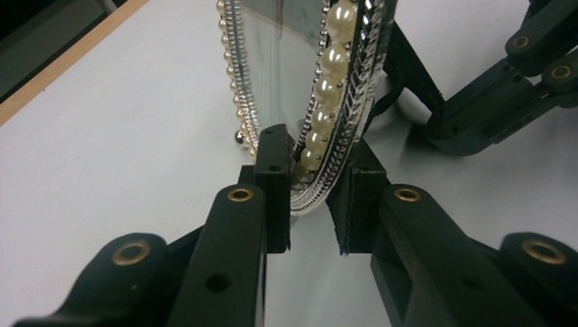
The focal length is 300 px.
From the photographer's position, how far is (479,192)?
0.139 metres

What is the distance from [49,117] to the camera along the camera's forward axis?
0.870ft

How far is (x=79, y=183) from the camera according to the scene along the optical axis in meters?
0.209

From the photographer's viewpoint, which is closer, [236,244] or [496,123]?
[236,244]

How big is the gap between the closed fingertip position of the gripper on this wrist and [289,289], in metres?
0.068

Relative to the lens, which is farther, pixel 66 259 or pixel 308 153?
pixel 66 259

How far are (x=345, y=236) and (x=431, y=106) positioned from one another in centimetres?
9.5

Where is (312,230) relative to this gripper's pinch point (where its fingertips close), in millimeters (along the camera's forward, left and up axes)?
(41, -7, -38)

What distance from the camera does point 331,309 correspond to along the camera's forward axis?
0.126m

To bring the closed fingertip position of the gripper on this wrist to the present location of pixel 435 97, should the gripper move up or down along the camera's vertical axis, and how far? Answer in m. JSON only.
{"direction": "up", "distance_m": 0.028}

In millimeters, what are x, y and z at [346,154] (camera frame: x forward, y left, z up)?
(86, -17, 3)

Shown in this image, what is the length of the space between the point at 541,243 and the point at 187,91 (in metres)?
0.235

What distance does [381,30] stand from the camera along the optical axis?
6.5 centimetres

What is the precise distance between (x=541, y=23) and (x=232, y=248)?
142mm

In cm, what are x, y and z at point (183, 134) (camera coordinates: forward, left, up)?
(21.2, 7.6, 2.1)

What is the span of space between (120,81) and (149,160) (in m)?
0.117

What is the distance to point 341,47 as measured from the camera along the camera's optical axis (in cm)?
7.1

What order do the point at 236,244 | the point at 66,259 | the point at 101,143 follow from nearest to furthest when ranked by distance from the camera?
1. the point at 236,244
2. the point at 66,259
3. the point at 101,143

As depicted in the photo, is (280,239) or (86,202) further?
(86,202)

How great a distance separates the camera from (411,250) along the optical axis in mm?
61

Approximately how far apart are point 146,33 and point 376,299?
33.4 centimetres

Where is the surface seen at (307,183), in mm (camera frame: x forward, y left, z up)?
(99, -6, -6)

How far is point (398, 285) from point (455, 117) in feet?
0.287

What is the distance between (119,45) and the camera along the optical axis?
1.030ft

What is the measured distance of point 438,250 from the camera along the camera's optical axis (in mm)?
59

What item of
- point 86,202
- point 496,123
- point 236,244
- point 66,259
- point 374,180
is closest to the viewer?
point 236,244

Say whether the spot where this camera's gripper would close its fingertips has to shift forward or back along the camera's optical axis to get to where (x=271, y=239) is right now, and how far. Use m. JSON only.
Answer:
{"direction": "back", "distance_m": 0.020}
